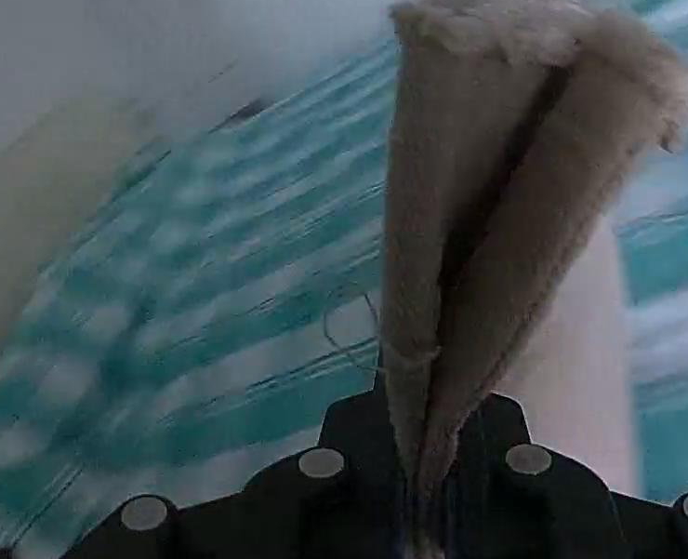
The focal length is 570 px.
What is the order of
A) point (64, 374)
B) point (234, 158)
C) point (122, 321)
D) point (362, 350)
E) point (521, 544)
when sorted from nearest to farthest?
point (521, 544) < point (362, 350) < point (64, 374) < point (122, 321) < point (234, 158)

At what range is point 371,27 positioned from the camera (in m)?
2.234

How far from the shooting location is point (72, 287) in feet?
3.561

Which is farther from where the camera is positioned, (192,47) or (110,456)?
(192,47)

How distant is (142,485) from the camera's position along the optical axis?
0.702 meters

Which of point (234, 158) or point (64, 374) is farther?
point (234, 158)

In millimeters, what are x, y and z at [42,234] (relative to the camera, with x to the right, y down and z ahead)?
(-851, -96, 1440)

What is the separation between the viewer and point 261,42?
2.314m

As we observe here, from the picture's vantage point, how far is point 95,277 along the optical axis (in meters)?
1.131

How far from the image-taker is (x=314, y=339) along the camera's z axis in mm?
677

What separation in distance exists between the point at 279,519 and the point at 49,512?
86.1 cm

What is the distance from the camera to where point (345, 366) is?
602 mm

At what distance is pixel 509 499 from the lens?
7.4cm

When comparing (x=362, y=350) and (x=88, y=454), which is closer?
(x=362, y=350)

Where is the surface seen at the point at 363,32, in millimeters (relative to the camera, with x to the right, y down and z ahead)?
(65, -1040, 2251)

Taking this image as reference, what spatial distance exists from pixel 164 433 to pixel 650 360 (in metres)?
0.633

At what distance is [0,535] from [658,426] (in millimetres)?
830

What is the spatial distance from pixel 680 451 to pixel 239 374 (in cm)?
55.5

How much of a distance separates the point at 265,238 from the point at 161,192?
55.3 cm

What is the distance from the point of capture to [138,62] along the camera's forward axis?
91.35 inches

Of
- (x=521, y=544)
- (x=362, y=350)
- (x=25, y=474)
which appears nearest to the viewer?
(x=521, y=544)

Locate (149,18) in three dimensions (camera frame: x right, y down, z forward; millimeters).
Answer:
(-910, -1129, 2263)

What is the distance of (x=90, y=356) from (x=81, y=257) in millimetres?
284
